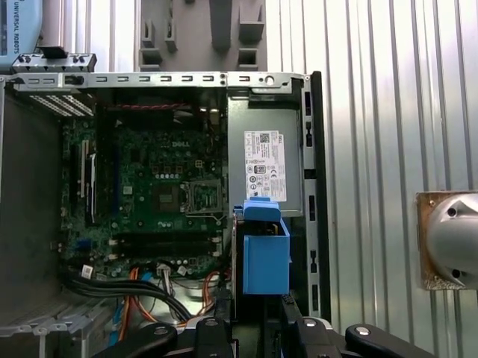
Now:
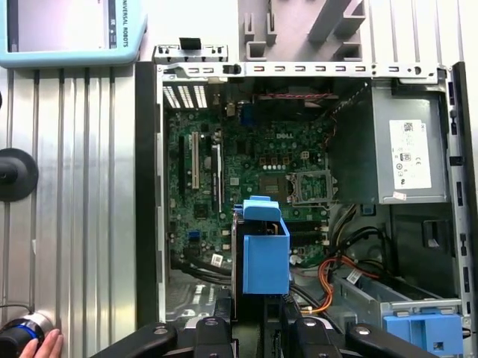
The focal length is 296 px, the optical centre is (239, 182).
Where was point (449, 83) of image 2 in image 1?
[306, 93]
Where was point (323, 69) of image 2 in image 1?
[169, 79]
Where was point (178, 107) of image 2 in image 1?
[69, 115]
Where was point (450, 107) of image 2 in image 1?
[306, 118]
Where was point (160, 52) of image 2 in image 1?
[21, 61]
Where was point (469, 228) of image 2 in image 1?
[319, 244]
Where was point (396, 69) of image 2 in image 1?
[247, 79]
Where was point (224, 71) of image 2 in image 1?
[66, 82]
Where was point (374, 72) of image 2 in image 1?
[223, 82]
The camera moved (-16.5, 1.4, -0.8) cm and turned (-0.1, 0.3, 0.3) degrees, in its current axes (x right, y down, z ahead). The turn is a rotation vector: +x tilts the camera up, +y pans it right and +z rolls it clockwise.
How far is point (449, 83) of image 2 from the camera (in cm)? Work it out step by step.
In image 1: (306, 93)
Lens distortion: small
Without the rotation = (306, 93) rotated by (0.1, -0.3, -0.3) degrees = (304, 92)
Parallax in x = 304 - 449 = -145 px
Pixels from centre = 304 - 239 = 65 px
Depth = (focal length * move right - pixels from centre * move ahead) / parallax = (296 * (-16.5) - 65 * (-0.8)) / (-145) = (-4884 - (-52)) / (-145) = -4832 / (-145) = 33.3 cm
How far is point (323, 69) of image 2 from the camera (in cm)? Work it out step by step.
In image 1: (169, 79)
Lens distortion: small
Without the rotation = (169, 79) rotated by (0.1, -0.3, -0.3) degrees = (167, 79)
Parallax in x = 167 - 323 = -156 px
Pixels from centre = 167 - 239 = -72 px
Depth = (focal length * move right - pixels from centre * move ahead) / parallax = (296 * (-16.5) - (-72) * (-0.8)) / (-156) = (-4884 - 57.6) / (-156) = -4941.6 / (-156) = 31.7 cm
